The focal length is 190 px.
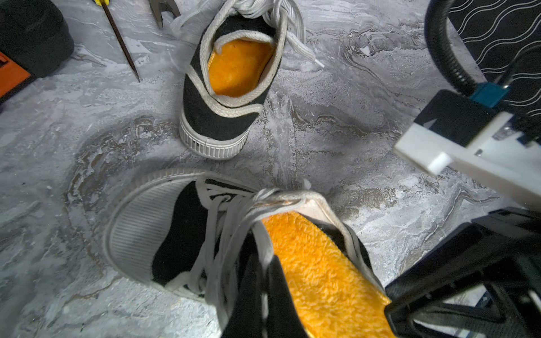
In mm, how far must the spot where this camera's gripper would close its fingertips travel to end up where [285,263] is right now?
34

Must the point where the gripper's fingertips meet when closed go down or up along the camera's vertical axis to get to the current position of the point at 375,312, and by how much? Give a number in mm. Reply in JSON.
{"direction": "down", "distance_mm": 49}

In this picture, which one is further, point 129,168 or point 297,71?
point 297,71

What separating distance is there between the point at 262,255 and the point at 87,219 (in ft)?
0.607

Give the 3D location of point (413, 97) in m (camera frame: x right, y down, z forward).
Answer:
(0.261, -0.103, 0.334)

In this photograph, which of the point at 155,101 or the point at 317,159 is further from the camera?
the point at 317,159

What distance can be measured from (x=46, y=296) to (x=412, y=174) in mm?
439

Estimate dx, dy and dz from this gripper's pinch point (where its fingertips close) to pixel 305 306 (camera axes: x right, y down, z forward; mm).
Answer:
(25, 37, 24)

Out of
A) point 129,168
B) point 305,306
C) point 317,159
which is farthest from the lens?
point 317,159

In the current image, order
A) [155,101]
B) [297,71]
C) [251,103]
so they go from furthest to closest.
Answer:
[297,71] > [155,101] > [251,103]

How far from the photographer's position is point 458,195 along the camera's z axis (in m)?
0.309

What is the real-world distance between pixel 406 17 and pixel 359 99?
0.244m

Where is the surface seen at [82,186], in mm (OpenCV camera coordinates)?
(-174, 24, 179)

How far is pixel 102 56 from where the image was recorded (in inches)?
8.25

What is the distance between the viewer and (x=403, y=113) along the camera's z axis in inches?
12.49

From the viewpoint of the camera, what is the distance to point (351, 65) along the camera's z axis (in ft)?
1.019

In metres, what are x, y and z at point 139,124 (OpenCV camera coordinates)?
(-0.137, -0.036, 0.205)

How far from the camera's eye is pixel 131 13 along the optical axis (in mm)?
229

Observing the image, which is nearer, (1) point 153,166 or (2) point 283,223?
(2) point 283,223

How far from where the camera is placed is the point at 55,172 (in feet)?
0.577

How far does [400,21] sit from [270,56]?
36.0 cm

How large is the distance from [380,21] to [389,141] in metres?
0.230

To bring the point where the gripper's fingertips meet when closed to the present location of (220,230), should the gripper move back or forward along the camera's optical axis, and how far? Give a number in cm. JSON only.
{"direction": "forward", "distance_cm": 3.8}

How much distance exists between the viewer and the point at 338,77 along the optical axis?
0.298 m

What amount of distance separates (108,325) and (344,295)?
0.646 ft

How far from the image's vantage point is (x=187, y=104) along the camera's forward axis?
0.168 metres

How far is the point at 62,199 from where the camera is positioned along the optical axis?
0.173m
